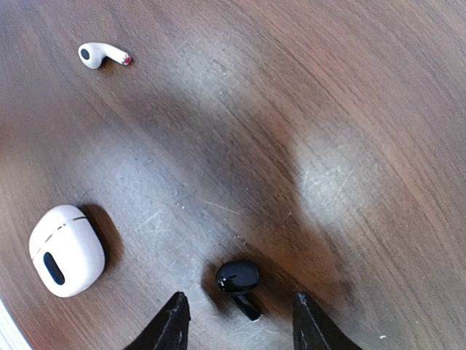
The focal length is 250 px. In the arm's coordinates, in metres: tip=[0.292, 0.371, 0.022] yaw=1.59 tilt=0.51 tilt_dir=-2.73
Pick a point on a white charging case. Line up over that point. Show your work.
White charging case: at (65, 247)
Going straight down, the gripper lands at: (243, 298)
Gap right in the picture ≈ -0.083 m
Gap up in the picture ≈ 0.021 m
Picture right, in the arm's axes = (cos(yaw), sin(yaw)) = (cos(1.59), sin(1.59)) = (-0.019, 1.000)
Picture up, in the arm's axes = (-sin(yaw), cos(yaw)) = (-1.000, -0.019)
Move = gap right · picture right + gap up · picture up = -0.083 · (-0.019, 1.000) + 0.021 · (-1.000, -0.019) = (-0.019, -0.083) m
Goal = tip + move = (0.292, 0.371) + (-0.019, -0.083) = (0.273, 0.288) m
Distance to move = √((-0.019)² + (-0.083)²) = 0.085 m
Lined up to begin with (within 0.02 m)? 0.085 ≥ 0.02, so no
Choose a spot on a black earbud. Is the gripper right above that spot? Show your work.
Black earbud: at (237, 277)
Going straight down, the gripper lands at: (243, 298)
Gap right in the picture ≈ -0.002 m
Gap up in the picture ≈ 0.013 m
Picture right, in the arm's axes = (cos(yaw), sin(yaw)) = (cos(1.59), sin(1.59)) = (-0.019, 1.000)
Picture up, in the arm's axes = (-sin(yaw), cos(yaw)) = (-1.000, -0.019)
Move = gap right · picture right + gap up · picture up = -0.002 · (-0.019, 1.000) + 0.013 · (-1.000, -0.019) = (-0.013, -0.002) m
Goal = tip + move = (0.292, 0.371) + (-0.013, -0.002) = (0.279, 0.369) m
Distance to move = √((-0.013)² + (-0.002)²) = 0.013 m
Lined up (within 0.02 m)? 0.013 < 0.02, so yes
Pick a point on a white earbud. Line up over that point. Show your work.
White earbud: at (91, 52)
Going straight down, the gripper lands at: (243, 298)
Gap right in the picture ≈ -0.075 m
Gap up in the picture ≈ 0.119 m
Picture right, in the arm's axes = (cos(yaw), sin(yaw)) = (cos(1.59), sin(1.59)) = (-0.019, 1.000)
Picture up, in the arm's axes = (-sin(yaw), cos(yaw)) = (-1.000, -0.019)
Move = gap right · picture right + gap up · picture up = -0.075 · (-0.019, 1.000) + 0.119 · (-1.000, -0.019) = (-0.118, -0.077) m
Goal = tip + move = (0.292, 0.371) + (-0.118, -0.077) = (0.174, 0.294) m
Distance to move = √((-0.118)² + (-0.077)²) = 0.141 m
Lined up to begin with (within 0.02 m)? 0.141 ≥ 0.02, so no
